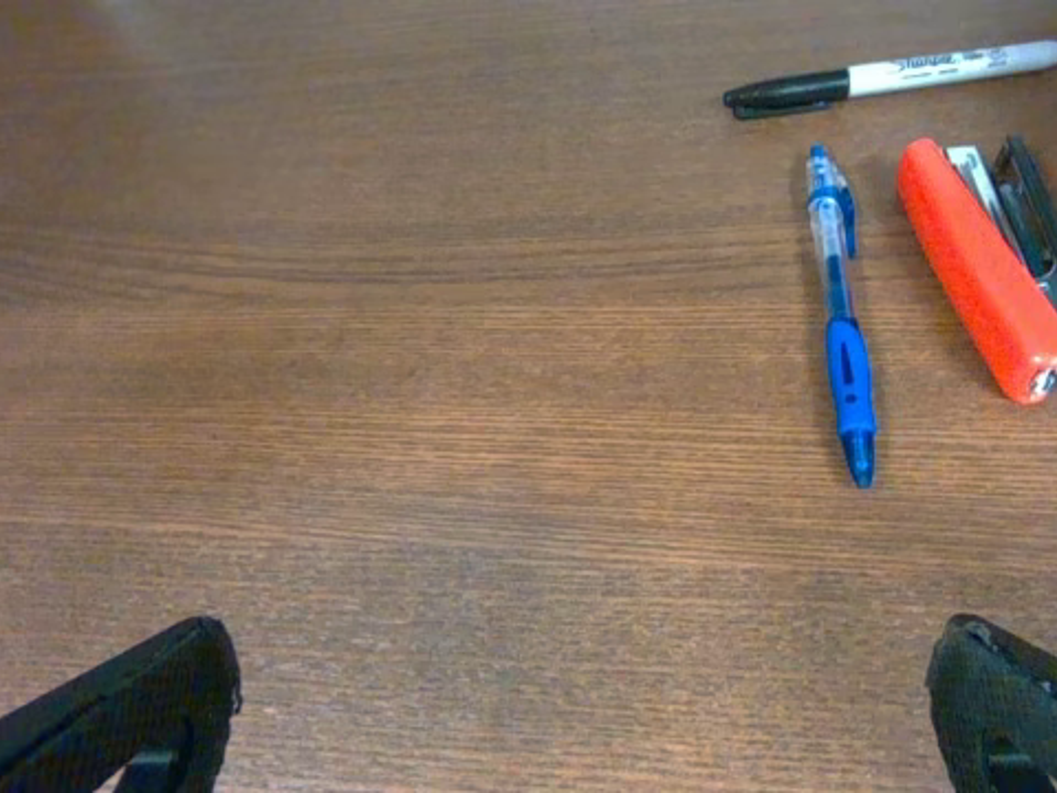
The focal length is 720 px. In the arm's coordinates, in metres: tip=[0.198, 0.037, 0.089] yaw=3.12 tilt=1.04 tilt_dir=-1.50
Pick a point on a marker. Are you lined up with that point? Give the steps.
Marker: at (899, 80)
Spot straight below the gripper: (651, 752)
Offset right in the picture ≈ 0.113 m
Offset up in the picture ≈ 0.246 m
Picture right, in the arm's axes = (cos(yaw), sin(yaw)) = (cos(3.12), sin(3.12)) = (-1.000, 0.022)
Picture up, in the arm's axes = (-sin(yaw), cos(yaw)) = (-0.022, -1.000)
Move = offset right · picture right + offset up · picture up = 0.113 · (-1.000, 0.022) + 0.246 · (-0.022, -1.000) = (-0.118, -0.244) m
Goal = tip + move = (0.198, 0.037) + (-0.118, -0.244) = (0.080, -0.207) m
Distance to move = √((-0.118)² + (-0.244)²) = 0.271 m
Lined up (within 0.02 m)? 0.271 ≥ 0.02, so no
